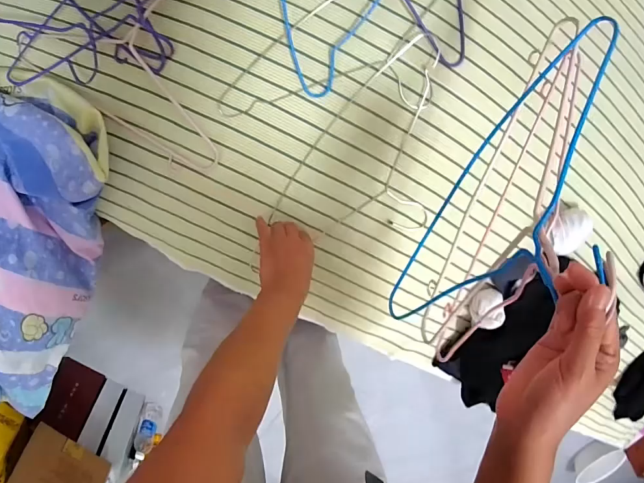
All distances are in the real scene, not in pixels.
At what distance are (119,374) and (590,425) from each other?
1522 millimetres

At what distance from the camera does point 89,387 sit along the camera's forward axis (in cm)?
110.6

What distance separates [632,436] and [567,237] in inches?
39.77

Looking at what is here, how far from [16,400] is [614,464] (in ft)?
8.840

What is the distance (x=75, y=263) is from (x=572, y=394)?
0.774 m

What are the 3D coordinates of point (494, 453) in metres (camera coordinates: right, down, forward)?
(0.132, 0.162, 0.255)

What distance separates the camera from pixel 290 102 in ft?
1.750

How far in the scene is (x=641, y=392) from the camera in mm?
789

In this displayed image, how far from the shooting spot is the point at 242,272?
2.109 ft

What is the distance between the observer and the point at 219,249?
625mm

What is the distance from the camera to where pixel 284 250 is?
540mm

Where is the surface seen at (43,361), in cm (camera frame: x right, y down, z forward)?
(-59.1, 23.6, 66.0)

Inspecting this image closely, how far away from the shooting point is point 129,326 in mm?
1105

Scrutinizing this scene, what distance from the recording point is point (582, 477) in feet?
4.558

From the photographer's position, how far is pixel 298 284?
517 mm

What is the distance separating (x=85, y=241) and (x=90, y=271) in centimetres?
8.6

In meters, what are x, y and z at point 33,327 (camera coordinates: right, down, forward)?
(-0.536, 0.144, 0.581)
